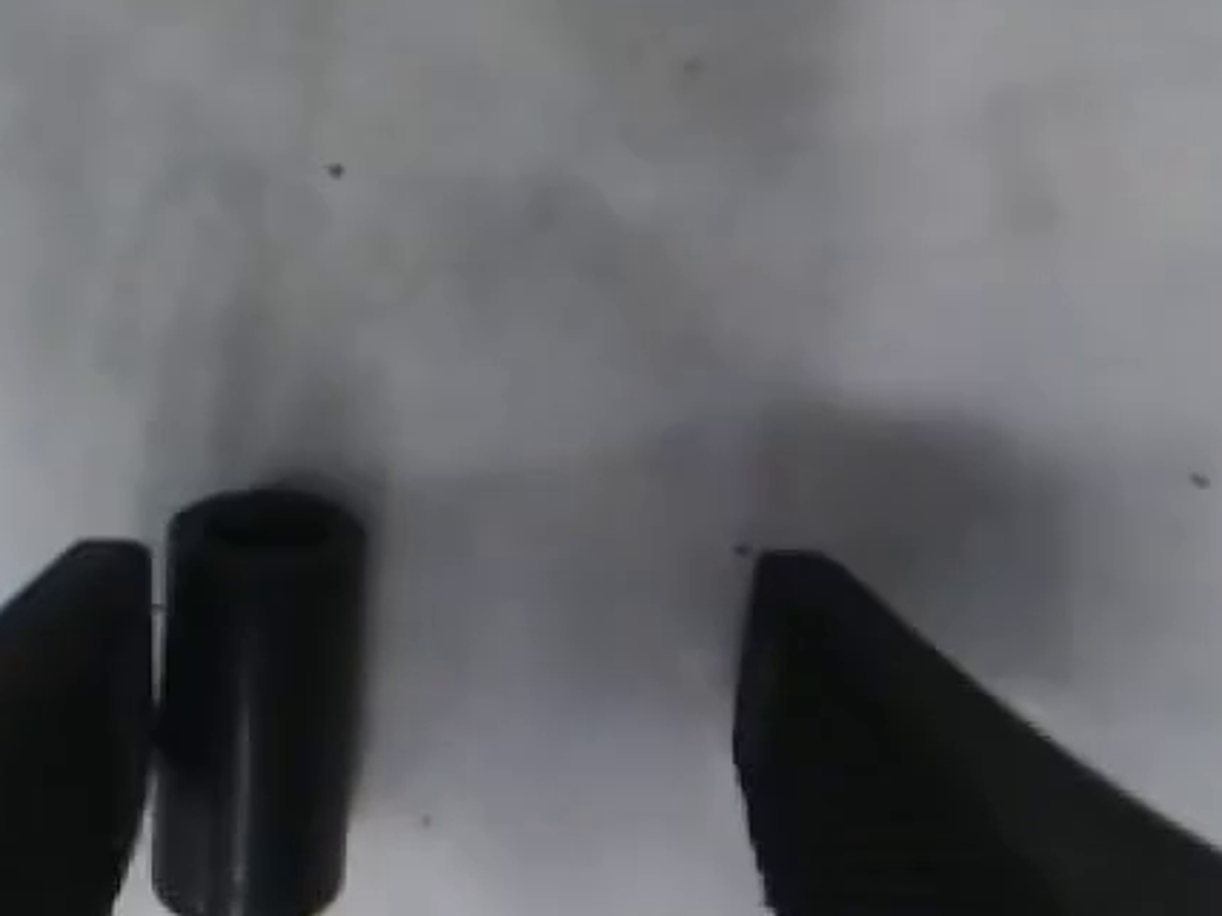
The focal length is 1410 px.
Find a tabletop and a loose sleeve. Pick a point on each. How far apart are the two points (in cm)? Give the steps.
Tabletop: pixel (662, 75), depth ≈ 12.1 cm
Loose sleeve: pixel (256, 702), depth ≈ 12.2 cm
Gap in the image plane ≈ 6.4 cm
Depth gap = 12.2 - 12.1 = 0.1 cm
Total distance = sqrt(gap in the image plane^2 + depth gap^2) = sqrt(6.4^2 + 0.1^2) = 6.4 cm
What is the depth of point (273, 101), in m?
0.13
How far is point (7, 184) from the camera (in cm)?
13.2
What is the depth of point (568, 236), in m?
0.12
